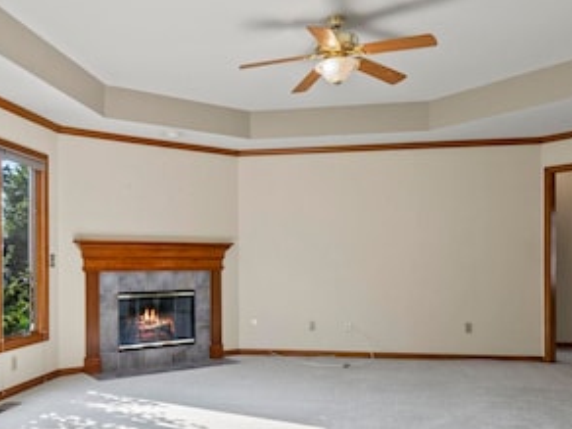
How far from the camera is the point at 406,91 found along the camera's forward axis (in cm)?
570

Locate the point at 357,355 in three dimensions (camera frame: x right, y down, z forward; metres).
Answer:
(0.79, 1.59, 6.50)

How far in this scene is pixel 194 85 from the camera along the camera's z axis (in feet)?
17.3

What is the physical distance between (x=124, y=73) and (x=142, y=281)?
209 centimetres

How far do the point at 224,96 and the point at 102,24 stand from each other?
186cm

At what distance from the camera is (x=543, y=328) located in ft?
20.8

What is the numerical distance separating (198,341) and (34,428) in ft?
8.91

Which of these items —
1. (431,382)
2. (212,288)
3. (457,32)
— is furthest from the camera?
(212,288)

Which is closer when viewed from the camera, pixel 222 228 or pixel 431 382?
pixel 431 382

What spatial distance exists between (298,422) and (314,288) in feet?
9.27

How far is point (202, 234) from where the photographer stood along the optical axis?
21.1ft

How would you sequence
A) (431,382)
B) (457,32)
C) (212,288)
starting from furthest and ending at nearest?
(212,288) → (431,382) → (457,32)

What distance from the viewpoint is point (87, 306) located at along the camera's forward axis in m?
5.45

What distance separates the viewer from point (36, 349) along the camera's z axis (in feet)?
16.1

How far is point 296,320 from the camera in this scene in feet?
21.8

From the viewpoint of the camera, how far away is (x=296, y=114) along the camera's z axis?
6.22 metres

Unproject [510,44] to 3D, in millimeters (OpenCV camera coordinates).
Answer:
(1635, -1245, 4511)

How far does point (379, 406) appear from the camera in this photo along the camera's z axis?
171 inches

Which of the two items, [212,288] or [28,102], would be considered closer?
[28,102]

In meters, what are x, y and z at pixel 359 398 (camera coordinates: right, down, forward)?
(0.57, 1.47, 4.58)

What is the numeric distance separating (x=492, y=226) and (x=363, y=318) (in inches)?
67.4

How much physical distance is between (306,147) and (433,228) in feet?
5.48
